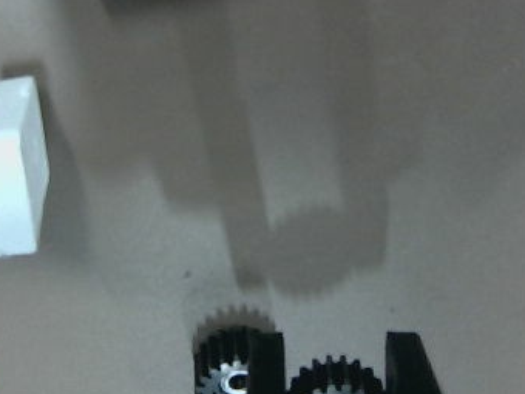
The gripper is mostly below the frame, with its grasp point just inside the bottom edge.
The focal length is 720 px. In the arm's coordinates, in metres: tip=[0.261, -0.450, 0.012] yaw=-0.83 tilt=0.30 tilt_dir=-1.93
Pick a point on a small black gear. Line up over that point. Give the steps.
Small black gear: at (221, 356)
Where the gripper would land: (334, 377)
Error right in the image ~ -0.025 m
Error up in the image ~ -0.002 m
Image right, in the arm's axes = (cos(yaw), sin(yaw)) = (cos(-0.83), sin(-0.83)) = (0.675, -0.738)
Image up, in the arm's axes = (-sin(yaw), cos(yaw)) = (0.738, 0.675)
Move = error right * image right + error up * image up = -0.025 * (0.675, -0.738) + (-0.002) * (0.738, 0.675) = (-0.018, 0.017) m
New position = tip + move = (0.261, -0.450) + (-0.018, 0.017) = (0.243, -0.433) m
Length of the move = sqrt((-0.018)**2 + 0.017**2) = 0.025 m
Lined up to begin with (within 0.02 m)? 0.025 >= 0.02, so no
